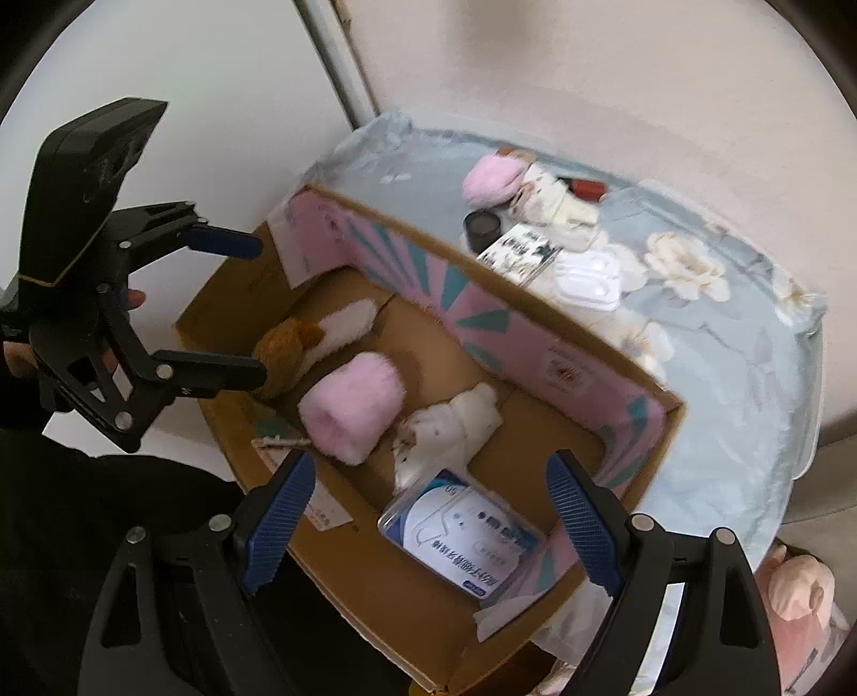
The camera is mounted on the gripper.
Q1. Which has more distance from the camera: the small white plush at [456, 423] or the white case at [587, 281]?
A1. white case

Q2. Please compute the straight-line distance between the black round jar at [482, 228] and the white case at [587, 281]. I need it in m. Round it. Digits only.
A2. 0.11

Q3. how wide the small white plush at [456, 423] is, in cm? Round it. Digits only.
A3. 5

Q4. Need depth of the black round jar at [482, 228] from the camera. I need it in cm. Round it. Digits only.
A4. 28

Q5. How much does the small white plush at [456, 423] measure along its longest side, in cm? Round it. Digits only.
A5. 8

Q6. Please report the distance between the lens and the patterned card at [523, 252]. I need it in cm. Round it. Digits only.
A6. 28

